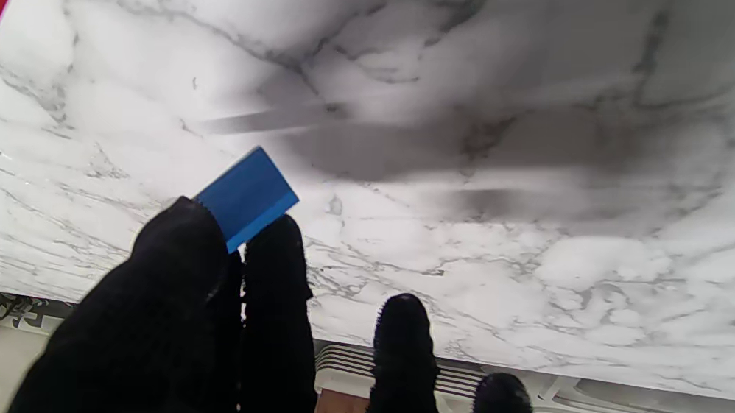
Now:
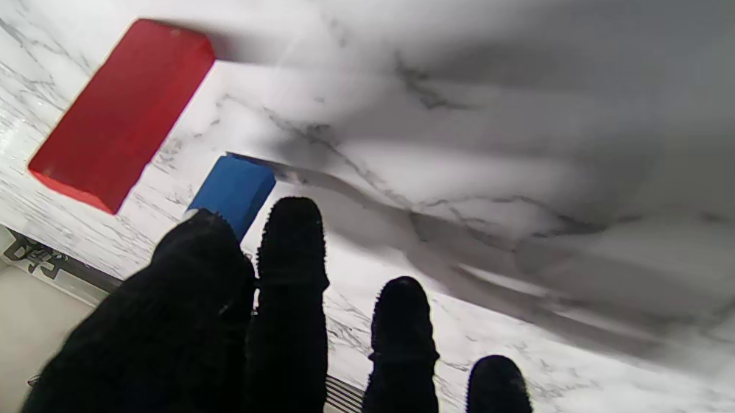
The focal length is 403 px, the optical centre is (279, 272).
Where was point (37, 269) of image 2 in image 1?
[22, 322]
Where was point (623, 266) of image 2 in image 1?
[526, 45]
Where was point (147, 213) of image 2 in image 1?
[82, 205]
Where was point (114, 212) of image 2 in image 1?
out of view
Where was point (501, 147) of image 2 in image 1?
out of view
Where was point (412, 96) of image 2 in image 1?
out of view
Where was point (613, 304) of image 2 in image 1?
[537, 108]
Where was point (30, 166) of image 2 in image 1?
out of view
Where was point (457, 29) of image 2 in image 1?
out of view
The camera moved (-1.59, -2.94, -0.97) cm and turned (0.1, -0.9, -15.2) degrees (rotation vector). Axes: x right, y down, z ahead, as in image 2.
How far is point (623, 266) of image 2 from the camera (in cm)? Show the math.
Match in image 1: (526, 45)
Lens distortion: small
Corrected for the turn = (526, 45) rotated by (-0.1, 0.9, 15.2) degrees = (586, 118)
Parallax in y = 118 - 266 = -148 px
Pixels from centre = 118 - 272 = -154 px
Depth = (focal length * move down - pixels from centre * move ahead) / parallax = (403 * (-2.94) - (-154) * (-0.97)) / (-148) = (-1184.82 - 149.38) / (-148) = -1334.2 / (-148) = 9.0 cm
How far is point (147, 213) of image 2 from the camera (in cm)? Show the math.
Match in image 1: (82, 205)
Lens distortion: small
Corrected for the turn = (82, 205) rotated by (-0.1, 0.9, 15.2) degrees = (114, 158)
Parallax in y = 158 - 213 = -55 px
Pixels from centre = 158 - 272 = -114 px
Depth = (focal length * move down - pixels from centre * move ahead) / parallax = (403 * (-2.94) - (-114) * (-0.97)) / (-55) = (-1184.82 - 110.58) / (-55) = -1295.4 / (-55) = 23.6 cm
